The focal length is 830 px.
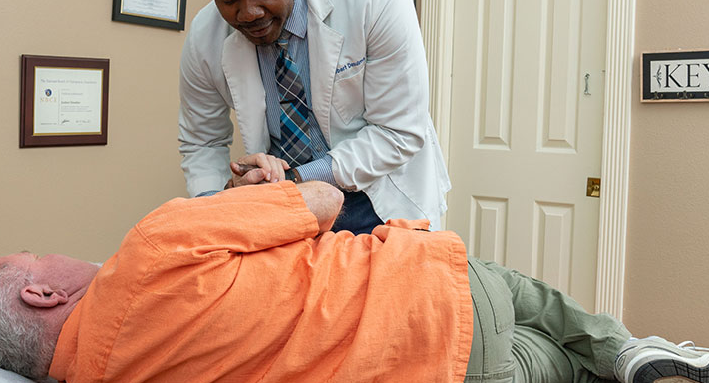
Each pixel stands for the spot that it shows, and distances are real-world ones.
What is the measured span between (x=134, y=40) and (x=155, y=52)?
106 mm

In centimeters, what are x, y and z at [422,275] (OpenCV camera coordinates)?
(12, 15, 149)

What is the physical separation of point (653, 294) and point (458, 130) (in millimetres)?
966

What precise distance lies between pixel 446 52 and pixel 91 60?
1.40m

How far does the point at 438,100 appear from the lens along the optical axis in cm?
338

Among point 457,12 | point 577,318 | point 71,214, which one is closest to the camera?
point 577,318

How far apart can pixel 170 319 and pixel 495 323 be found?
0.60 m

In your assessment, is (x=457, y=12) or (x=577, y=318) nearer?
(x=577, y=318)

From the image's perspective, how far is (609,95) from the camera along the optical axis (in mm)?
3035

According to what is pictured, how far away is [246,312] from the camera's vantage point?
1410mm

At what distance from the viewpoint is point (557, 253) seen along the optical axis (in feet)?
10.5

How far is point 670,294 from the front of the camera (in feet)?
9.80

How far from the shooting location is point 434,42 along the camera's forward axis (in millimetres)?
3388

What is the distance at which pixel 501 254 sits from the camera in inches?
131

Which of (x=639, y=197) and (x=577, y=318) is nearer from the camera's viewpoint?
(x=577, y=318)

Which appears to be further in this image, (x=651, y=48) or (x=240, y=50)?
(x=651, y=48)

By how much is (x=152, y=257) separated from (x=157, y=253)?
0.01 meters

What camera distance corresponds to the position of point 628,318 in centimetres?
308

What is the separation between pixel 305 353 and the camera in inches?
57.1

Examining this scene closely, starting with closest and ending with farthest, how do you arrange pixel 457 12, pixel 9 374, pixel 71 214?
pixel 9 374 → pixel 71 214 → pixel 457 12

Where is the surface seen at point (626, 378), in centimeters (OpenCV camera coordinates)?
(53, 36, 165)

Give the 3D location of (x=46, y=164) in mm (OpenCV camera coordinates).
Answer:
(-1055, -94, 2794)

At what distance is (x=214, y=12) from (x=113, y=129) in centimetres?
112
